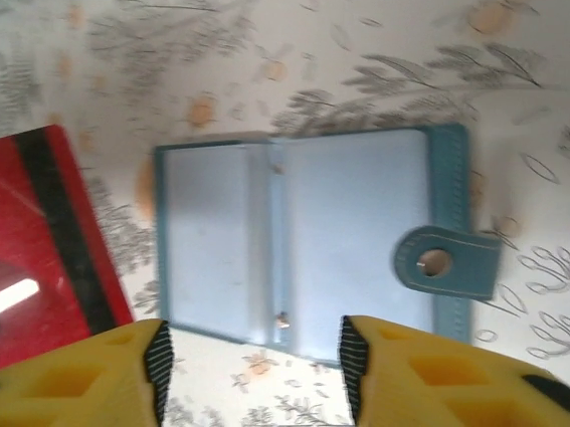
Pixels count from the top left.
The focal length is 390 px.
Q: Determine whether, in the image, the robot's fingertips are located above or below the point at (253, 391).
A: above
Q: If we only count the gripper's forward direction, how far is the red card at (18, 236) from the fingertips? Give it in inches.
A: 1.8
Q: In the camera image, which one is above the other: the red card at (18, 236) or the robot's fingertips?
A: the red card at (18, 236)
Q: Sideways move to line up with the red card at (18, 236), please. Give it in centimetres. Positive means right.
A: -8.1
